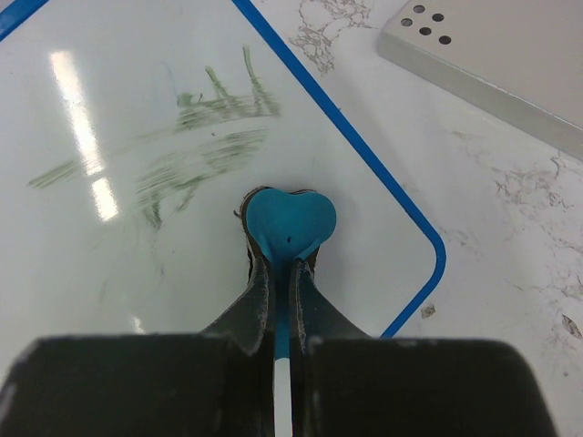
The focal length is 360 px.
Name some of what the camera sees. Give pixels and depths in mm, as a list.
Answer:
- blue heart-shaped eraser (291, 223): 141 mm

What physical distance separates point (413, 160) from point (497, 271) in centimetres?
8.6

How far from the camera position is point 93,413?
3.1 cm

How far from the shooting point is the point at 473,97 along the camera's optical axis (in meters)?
0.237

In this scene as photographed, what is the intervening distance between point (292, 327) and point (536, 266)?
0.617ft

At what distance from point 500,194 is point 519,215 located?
0.017 m

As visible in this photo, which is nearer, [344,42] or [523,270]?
[523,270]

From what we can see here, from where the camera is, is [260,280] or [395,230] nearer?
[260,280]

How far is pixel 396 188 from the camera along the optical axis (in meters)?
0.234

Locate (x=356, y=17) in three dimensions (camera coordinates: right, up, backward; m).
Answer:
(0.053, 0.159, -0.279)

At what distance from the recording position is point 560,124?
0.211 m

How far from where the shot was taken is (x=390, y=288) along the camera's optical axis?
21.7 cm

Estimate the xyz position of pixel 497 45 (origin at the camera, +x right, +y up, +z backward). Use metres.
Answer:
(0.136, 0.114, -0.230)

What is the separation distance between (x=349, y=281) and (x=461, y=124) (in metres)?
0.130

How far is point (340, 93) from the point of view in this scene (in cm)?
26.2

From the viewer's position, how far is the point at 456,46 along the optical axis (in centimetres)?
23.4

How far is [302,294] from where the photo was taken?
0.104m

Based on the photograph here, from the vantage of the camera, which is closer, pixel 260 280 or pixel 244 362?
pixel 244 362
